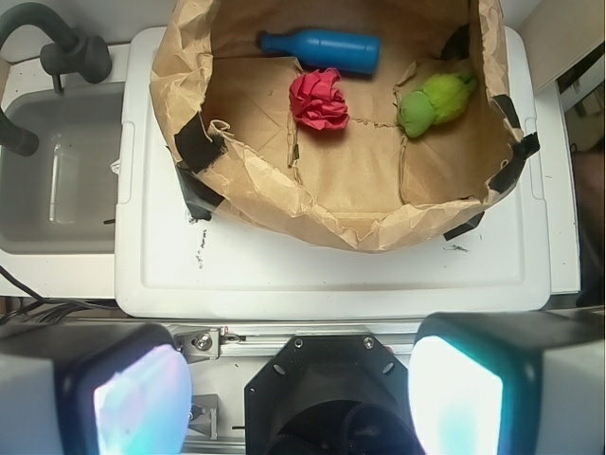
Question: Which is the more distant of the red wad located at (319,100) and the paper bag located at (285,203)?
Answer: the red wad

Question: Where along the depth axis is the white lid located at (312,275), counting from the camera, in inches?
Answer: 11.1 inches

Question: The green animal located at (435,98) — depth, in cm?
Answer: 26.7 centimetres

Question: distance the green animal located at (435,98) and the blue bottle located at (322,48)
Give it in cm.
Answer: 11.1 centimetres

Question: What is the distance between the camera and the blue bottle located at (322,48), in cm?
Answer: 28.1 centimetres

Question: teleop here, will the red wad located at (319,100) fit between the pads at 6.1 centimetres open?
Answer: yes

